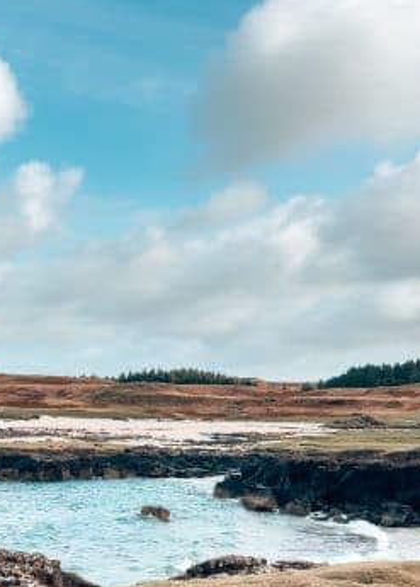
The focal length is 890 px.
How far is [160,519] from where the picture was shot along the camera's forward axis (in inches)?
2342

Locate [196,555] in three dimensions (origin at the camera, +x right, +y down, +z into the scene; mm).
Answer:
(-710, 14293, 46961)

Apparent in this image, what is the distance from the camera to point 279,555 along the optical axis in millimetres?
46516

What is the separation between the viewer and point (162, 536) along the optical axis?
5336 centimetres

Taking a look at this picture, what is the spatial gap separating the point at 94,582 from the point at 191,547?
11.7 metres

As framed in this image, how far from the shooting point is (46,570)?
36.0 metres

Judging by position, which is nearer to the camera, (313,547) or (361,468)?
(313,547)

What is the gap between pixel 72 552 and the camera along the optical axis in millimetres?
48108

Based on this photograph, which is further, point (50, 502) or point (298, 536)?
point (50, 502)

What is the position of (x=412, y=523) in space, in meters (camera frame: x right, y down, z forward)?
(13.09, 14.91, 56.69)

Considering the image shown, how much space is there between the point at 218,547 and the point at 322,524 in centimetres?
1096

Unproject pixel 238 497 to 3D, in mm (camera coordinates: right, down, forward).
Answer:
(2365, 16559, 70383)

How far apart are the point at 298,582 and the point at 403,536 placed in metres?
27.3

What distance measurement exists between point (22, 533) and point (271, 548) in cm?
1626

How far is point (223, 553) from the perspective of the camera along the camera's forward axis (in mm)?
47422

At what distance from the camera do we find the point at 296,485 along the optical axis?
68974mm

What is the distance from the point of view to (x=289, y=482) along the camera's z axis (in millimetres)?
70088

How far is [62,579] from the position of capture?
117 ft

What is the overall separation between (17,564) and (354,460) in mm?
38696

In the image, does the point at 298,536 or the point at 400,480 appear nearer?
the point at 298,536

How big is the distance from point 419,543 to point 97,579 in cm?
1971
